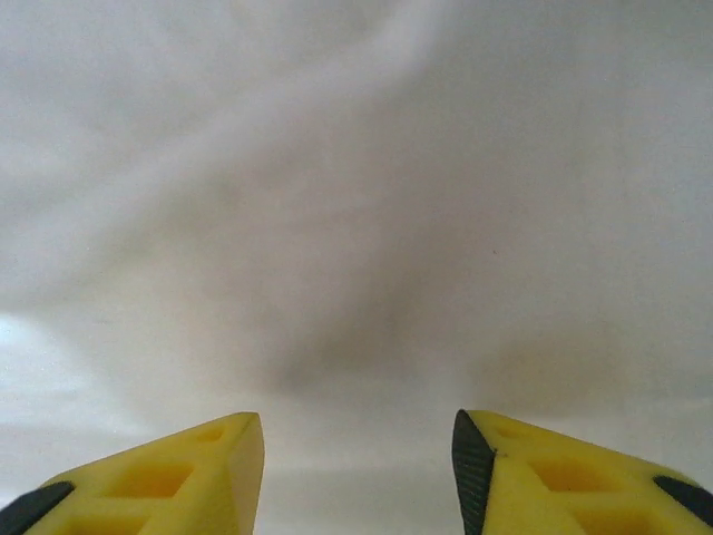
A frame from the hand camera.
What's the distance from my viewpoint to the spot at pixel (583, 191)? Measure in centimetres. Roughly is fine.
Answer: ~8 centimetres
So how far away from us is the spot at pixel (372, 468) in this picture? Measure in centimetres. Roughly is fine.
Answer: ~12 centimetres
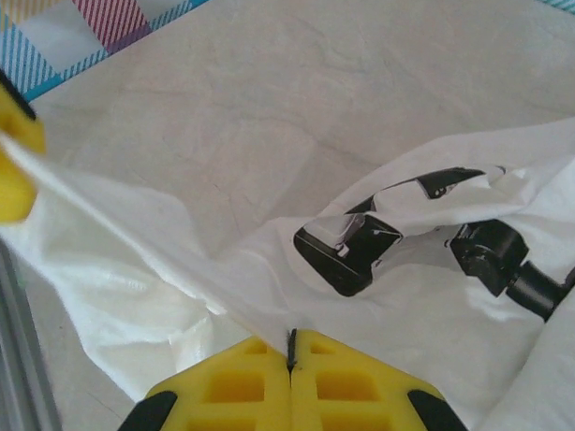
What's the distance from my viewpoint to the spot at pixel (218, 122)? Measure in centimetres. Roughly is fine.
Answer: ~46 centimetres
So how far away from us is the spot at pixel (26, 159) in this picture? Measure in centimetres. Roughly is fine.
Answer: ~12 centimetres
